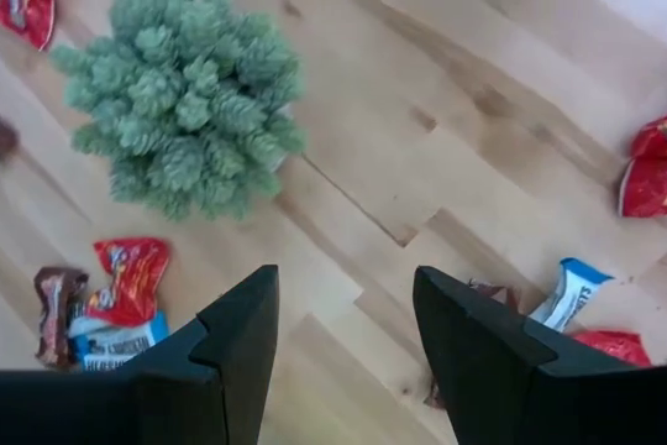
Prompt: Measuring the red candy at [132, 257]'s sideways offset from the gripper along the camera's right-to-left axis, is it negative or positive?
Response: Positive

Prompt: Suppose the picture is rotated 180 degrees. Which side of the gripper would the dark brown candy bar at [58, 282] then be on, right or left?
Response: Right

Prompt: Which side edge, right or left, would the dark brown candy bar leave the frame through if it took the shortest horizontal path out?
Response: Left

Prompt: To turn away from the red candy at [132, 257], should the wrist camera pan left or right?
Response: Right

